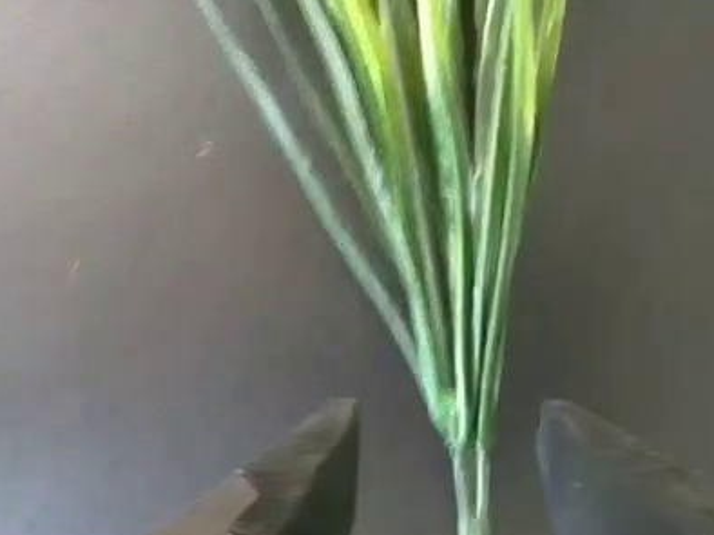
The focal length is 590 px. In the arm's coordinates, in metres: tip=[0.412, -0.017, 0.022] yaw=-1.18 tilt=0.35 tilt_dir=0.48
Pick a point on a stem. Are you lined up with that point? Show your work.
Stem: pixel (464, 341)
Spot straight below the gripper: (452, 415)
Error right in the image ~ 0.002 m
Error up in the image ~ 0.016 m
Image right, in the arm's axes = (cos(yaw), sin(yaw)) = (cos(-1.18), sin(-1.18)) = (0.381, -0.925)
Image up, in the arm's axes = (-sin(yaw), cos(yaw)) = (0.925, 0.381)
Move = error right * image right + error up * image up = 0.002 * (0.381, -0.925) + 0.016 * (0.925, 0.381) = (0.016, 0.004) m
Target = tip + move = (0.412, -0.017) + (0.016, 0.004) = (0.428, -0.013) m
Length of the move = sqrt(0.016**2 + 0.004**2) = 0.016 m
Lined up (within 0.02 m)? 0.016 < 0.02, so yes
